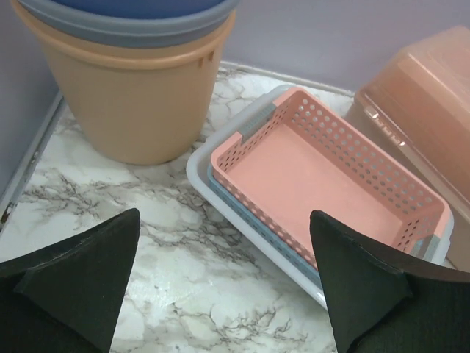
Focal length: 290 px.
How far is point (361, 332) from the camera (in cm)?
8.8
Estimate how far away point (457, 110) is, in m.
0.40
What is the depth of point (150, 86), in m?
0.31
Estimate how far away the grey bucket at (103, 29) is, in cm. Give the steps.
True size ~ 15.9 cm
Opposite edges: (46, 23), (222, 23)
Apparent size = 222 - 46 = 176 px
Distance = focal length * true size / apparent size = 290 * 15.9 / 176 = 26.2 cm
